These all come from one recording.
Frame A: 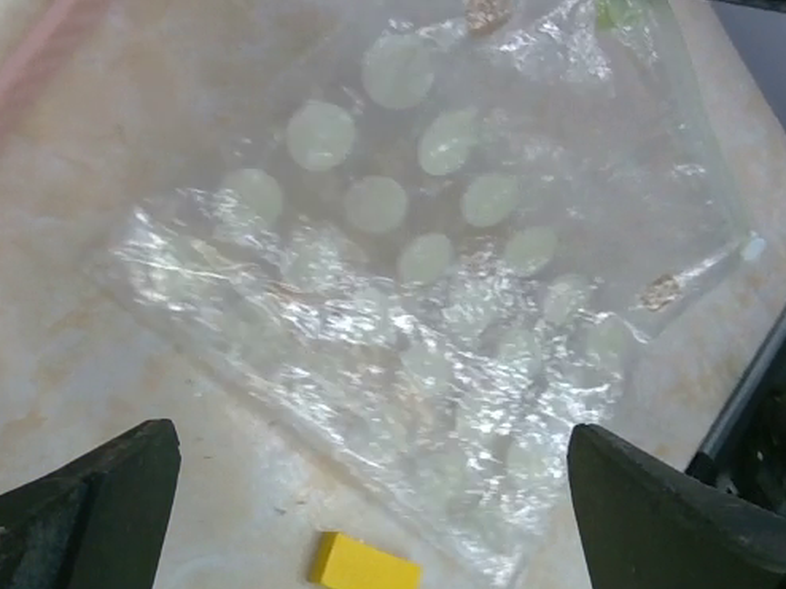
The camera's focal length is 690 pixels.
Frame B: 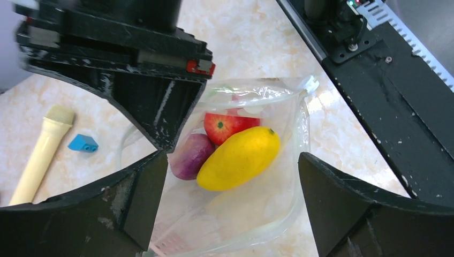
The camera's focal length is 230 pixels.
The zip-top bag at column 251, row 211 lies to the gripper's right.
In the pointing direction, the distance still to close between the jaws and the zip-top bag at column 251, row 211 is 5 centimeters.
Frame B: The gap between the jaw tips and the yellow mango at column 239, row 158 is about 10 centimeters.
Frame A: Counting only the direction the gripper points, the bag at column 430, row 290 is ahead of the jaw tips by 19 centimeters.
